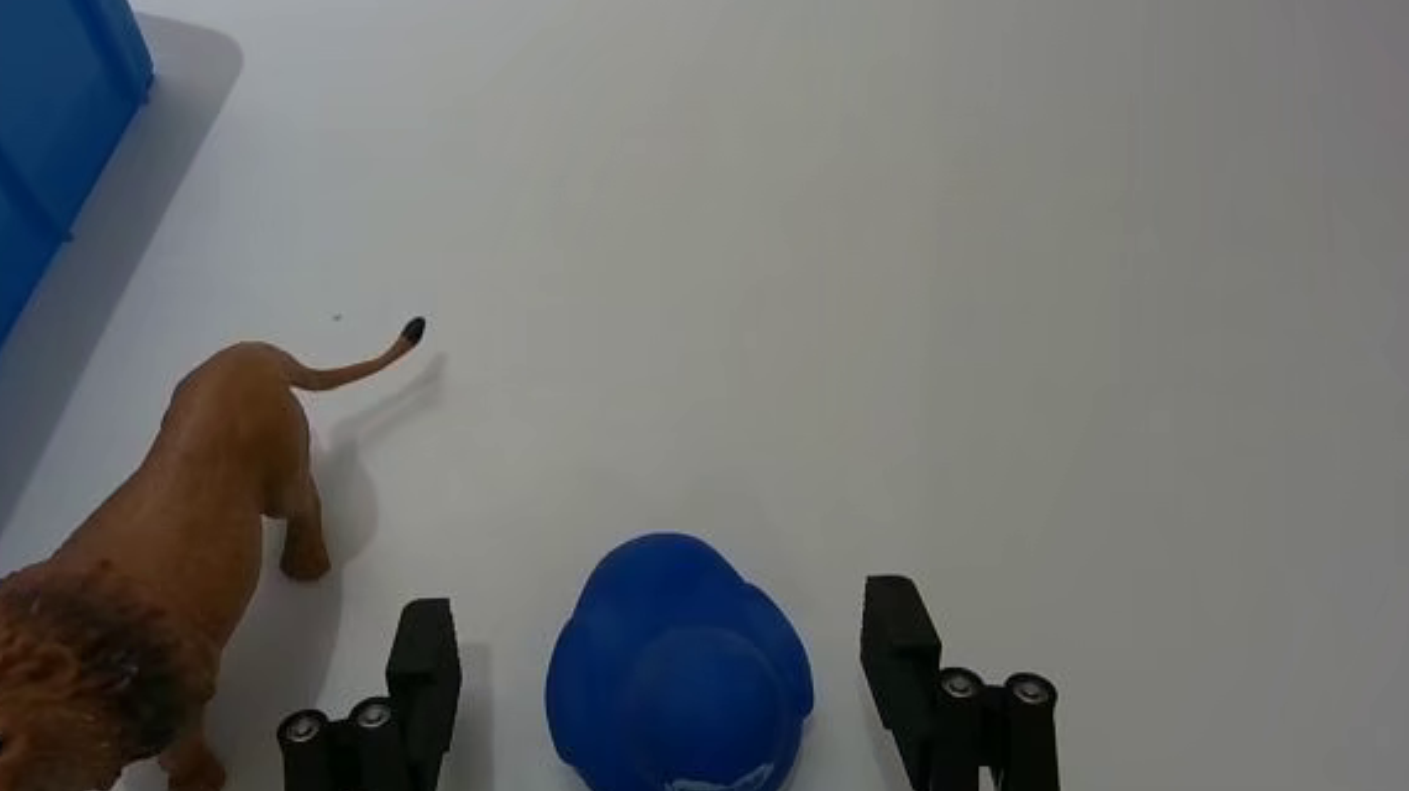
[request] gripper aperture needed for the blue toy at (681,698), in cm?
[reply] Looks like 4.6 centimetres.
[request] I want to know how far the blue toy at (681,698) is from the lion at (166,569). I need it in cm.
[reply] That's roughly 7.9 centimetres.
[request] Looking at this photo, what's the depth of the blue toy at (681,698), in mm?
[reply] Around 150 millimetres.
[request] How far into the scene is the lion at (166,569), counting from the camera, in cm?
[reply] The lion at (166,569) sits about 14.3 centimetres away.
